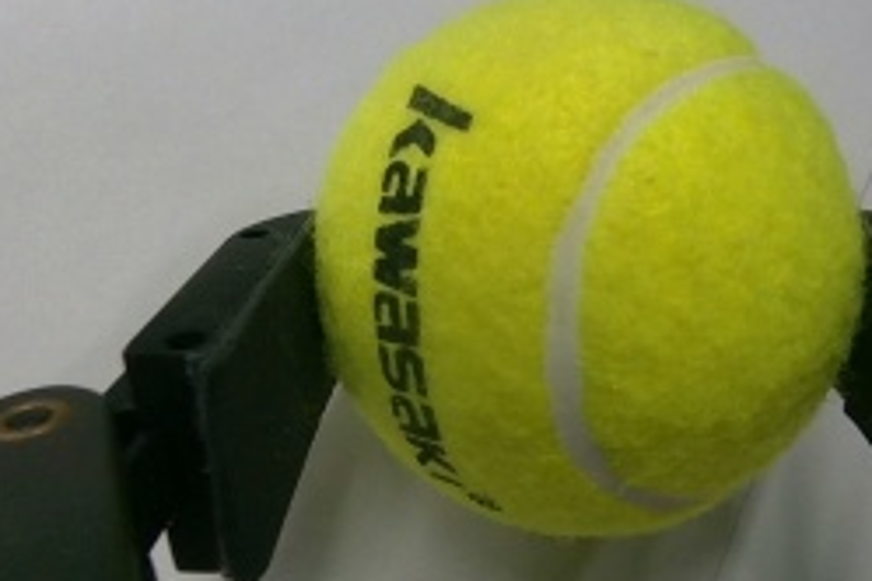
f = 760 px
**Question:** Do you know how wide the tennis ball located at (590, 225) is?
(A) 0.028m
(B) 0.055m
**Answer:** B

**Question:** Depth reading at the tennis ball located at (590, 225)?
(A) 0.064m
(B) 0.035m
(C) 0.118m
(D) 0.217m
**Answer:** A

